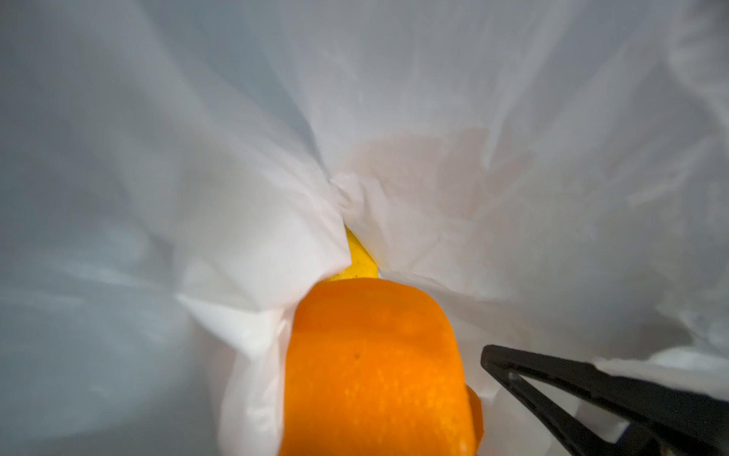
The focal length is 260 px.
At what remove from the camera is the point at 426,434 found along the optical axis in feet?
0.21

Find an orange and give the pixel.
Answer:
(374,375)

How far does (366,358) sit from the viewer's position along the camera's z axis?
2.31 inches

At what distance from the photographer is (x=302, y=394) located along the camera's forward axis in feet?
0.21

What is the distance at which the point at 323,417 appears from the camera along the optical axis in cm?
7.1

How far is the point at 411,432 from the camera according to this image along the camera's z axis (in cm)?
6.9
